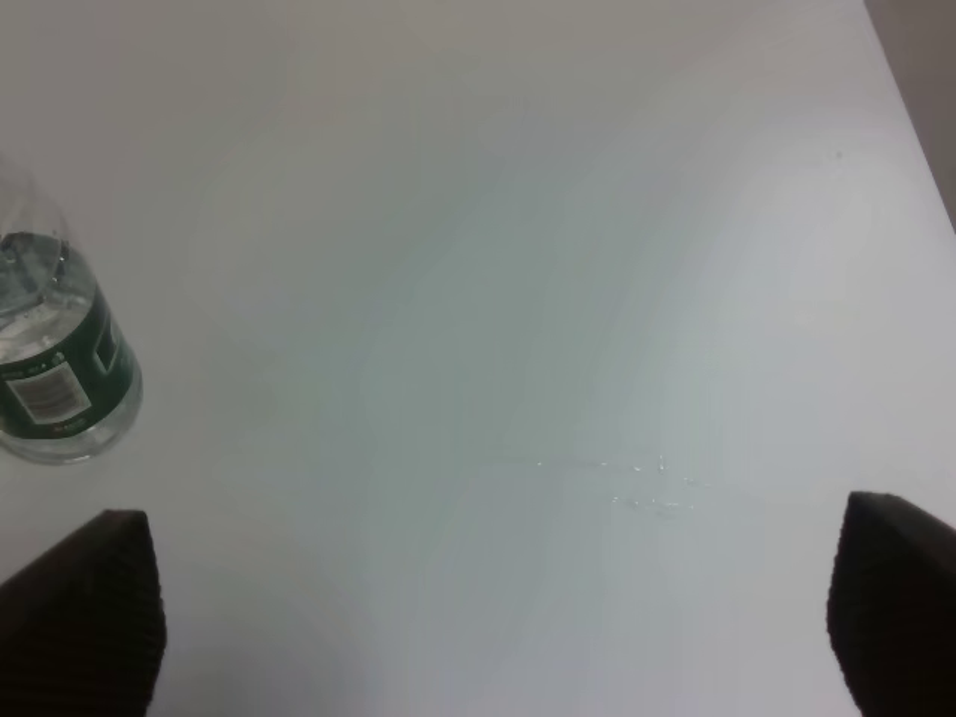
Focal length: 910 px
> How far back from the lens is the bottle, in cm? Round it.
33
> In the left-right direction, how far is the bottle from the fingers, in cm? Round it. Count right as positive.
-14
